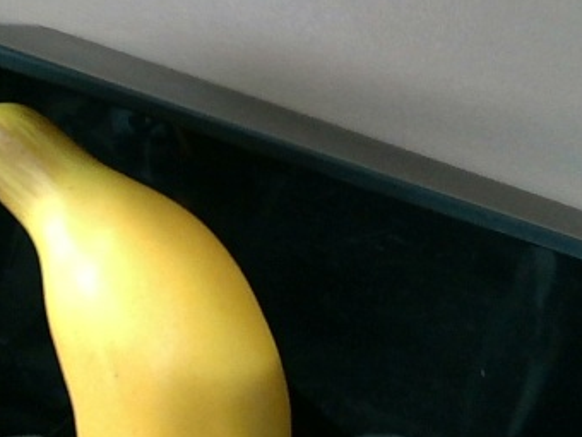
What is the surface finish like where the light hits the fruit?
Smooth with a shiny highlight
Of the two, the spot at (180, 153) and the spot at (331, 405), which one is farther back?
That would be the spot at (331, 405).
Which is nearer in depth, the spot at (341, 91) or the spot at (362, 400)?
The spot at (341, 91) sits closer.
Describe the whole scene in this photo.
A yellow banana is seen up close on the left, cut off by the edges of the photo. It is against a dark, glossy surface with a straight edge running diagonally, and a plain pale grey area lies beyond that edge.
Can you tell how far the spot at (250, 91) is from the camera?
I'd estimate 23.0 centimetres.
The spot at (415, 79) and the banana at (156, 350): which is further from the camera?
The spot at (415, 79), it's more distant.
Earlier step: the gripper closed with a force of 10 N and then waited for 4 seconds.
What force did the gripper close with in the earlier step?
10 N
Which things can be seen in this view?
A yellow banana, a dark glossy surface with a grey edge, and a plain pale grey area are in view.
